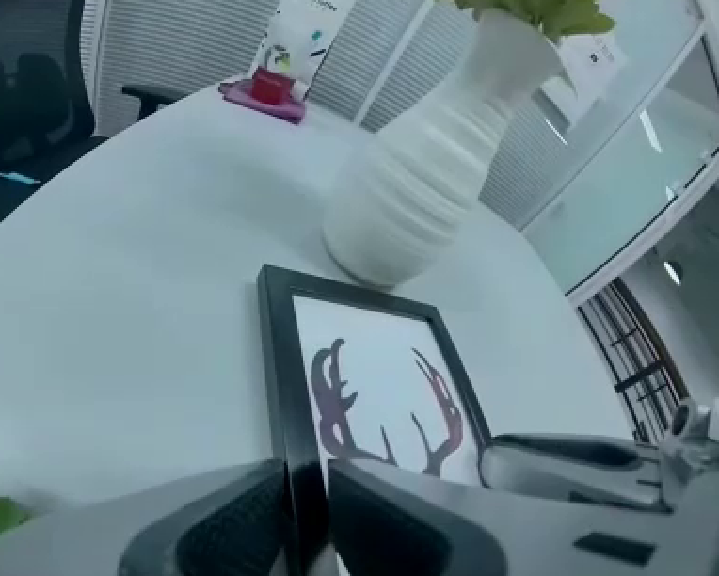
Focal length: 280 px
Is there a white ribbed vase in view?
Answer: Yes
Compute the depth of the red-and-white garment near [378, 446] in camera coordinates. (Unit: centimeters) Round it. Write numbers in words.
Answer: Red-and-white garment not found
